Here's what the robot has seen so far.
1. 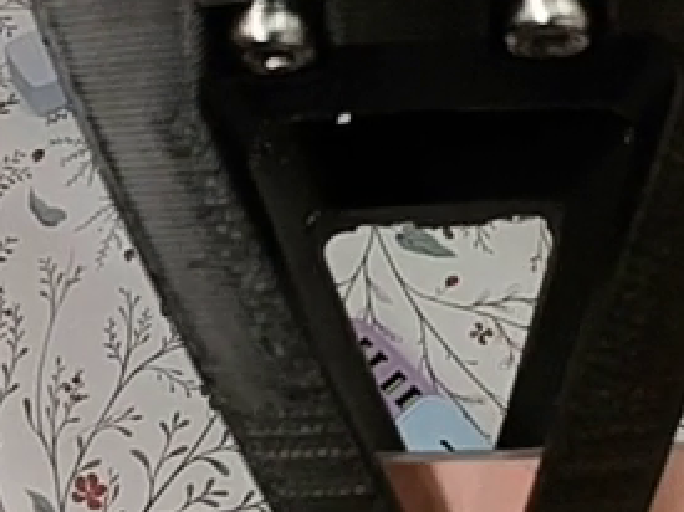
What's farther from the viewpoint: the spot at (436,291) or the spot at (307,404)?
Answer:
spot at (436,291)
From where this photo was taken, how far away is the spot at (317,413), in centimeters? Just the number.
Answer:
6.8
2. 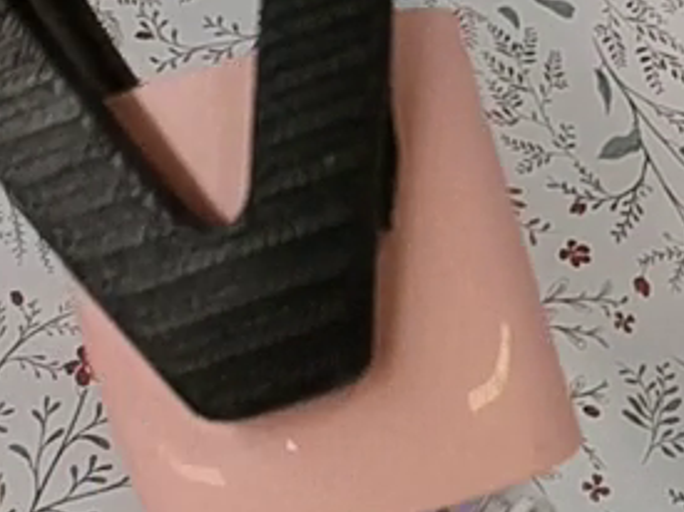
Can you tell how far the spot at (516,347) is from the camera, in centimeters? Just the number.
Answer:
7.0
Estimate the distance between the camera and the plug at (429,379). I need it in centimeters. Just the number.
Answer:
6.9
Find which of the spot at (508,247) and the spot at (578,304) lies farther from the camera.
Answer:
spot at (578,304)
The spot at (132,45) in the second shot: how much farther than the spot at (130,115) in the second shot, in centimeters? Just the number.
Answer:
42.2
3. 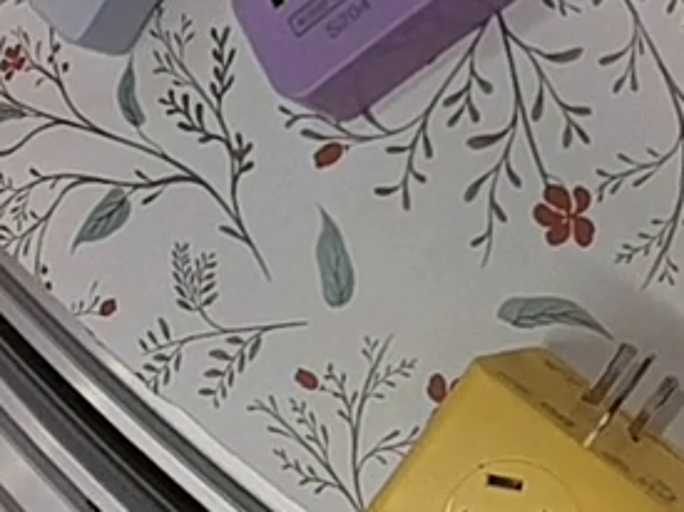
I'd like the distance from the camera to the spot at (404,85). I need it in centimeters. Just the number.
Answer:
25.5
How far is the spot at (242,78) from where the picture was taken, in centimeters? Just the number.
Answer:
28.4
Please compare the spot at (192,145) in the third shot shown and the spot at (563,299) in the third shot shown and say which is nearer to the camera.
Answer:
spot at (563,299) in the third shot shown
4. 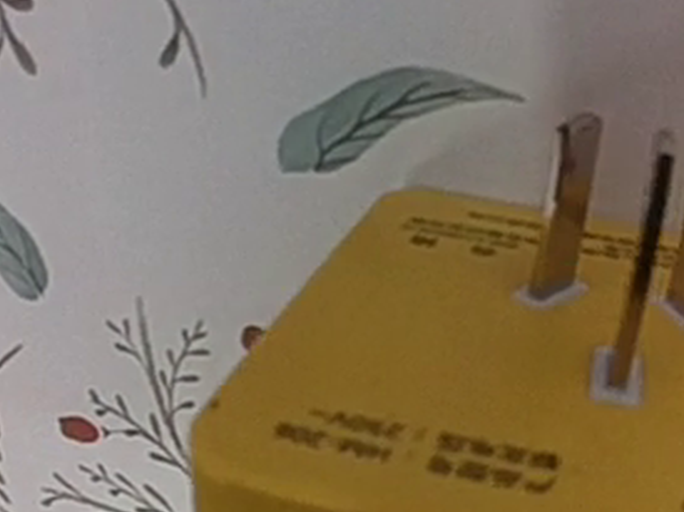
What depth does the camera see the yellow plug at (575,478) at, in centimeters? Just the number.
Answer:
5.5
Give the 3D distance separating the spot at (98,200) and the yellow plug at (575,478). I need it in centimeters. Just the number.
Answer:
8.9
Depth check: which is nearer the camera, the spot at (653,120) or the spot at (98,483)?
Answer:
spot at (653,120)
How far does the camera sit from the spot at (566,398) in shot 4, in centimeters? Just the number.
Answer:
6.4
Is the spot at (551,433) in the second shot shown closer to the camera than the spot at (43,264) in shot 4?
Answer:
yes
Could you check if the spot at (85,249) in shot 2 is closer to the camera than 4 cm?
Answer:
no
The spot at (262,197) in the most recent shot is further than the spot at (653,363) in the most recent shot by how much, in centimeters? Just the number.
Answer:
4.6
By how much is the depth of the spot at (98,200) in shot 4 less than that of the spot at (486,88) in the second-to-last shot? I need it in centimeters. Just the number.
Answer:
11.9
